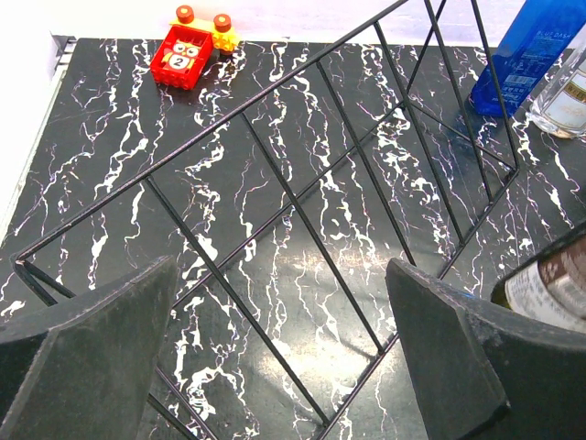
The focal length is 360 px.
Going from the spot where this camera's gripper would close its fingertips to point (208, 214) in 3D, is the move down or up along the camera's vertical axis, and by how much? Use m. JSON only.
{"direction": "up", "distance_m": 0.029}

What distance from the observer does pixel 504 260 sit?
442 mm

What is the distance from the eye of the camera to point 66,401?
0.075m

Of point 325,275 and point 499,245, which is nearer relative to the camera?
point 325,275

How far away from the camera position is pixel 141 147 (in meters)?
0.498

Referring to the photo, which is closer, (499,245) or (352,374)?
(352,374)

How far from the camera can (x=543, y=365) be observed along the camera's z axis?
0.061 meters

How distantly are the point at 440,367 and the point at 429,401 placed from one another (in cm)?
1.6

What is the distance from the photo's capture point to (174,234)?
43.4 cm

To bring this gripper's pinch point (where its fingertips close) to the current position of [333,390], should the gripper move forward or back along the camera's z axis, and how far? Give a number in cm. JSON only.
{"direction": "forward", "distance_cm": 20.8}

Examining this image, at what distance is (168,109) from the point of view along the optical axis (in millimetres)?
539

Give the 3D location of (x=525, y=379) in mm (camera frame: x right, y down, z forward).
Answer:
(44, 29, 65)

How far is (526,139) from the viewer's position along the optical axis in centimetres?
55.2

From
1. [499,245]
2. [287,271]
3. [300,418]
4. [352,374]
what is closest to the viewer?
[300,418]

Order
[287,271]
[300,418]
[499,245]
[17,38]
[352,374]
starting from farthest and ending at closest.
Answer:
[17,38]
[499,245]
[287,271]
[352,374]
[300,418]

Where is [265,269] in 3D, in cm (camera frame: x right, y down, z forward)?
(-2.5, 5.4, 41.7)

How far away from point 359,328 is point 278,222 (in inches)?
6.23

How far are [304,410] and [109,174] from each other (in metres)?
0.373

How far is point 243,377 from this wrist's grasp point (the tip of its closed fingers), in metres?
0.252

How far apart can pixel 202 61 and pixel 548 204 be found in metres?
0.553

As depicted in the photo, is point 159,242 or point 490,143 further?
point 490,143

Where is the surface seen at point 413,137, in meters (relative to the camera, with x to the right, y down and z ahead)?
(0.192, -0.130, 0.541)

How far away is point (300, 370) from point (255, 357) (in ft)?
0.156

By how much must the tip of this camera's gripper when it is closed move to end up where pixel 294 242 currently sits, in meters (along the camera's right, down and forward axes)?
(0.012, 0.005, 0.289)

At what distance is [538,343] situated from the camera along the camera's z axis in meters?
0.062

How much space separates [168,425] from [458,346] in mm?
328

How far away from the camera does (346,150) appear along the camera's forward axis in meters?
0.514
